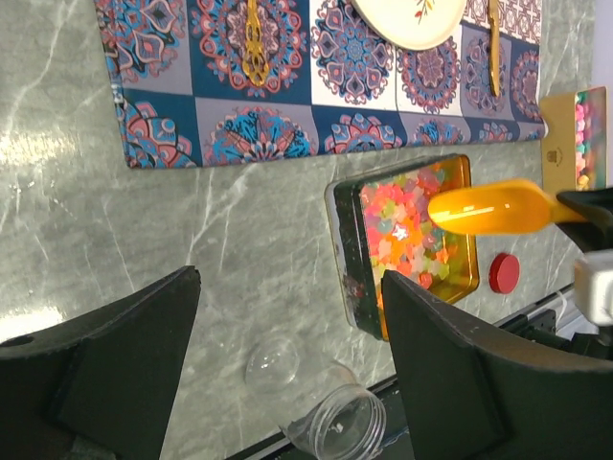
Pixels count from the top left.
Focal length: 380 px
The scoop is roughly 2.1 in across.
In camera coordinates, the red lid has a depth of 22.4 in.
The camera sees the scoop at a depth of 14.5 in.
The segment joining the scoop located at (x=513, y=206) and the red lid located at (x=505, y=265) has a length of 9.3 in.
